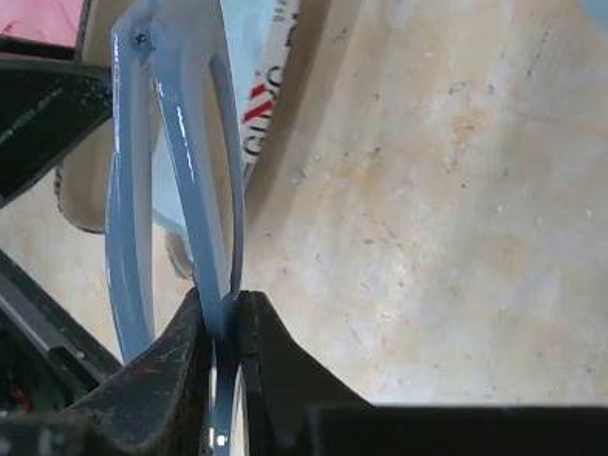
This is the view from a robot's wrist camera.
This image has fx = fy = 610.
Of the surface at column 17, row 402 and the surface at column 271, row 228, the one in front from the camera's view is the surface at column 271, row 228.
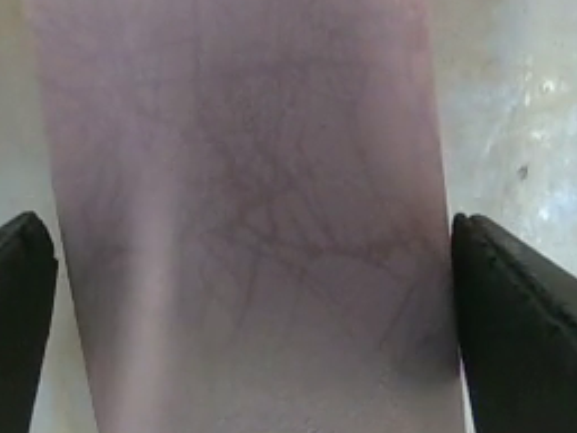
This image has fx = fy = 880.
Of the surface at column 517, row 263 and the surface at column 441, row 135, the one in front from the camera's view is the surface at column 517, row 263.
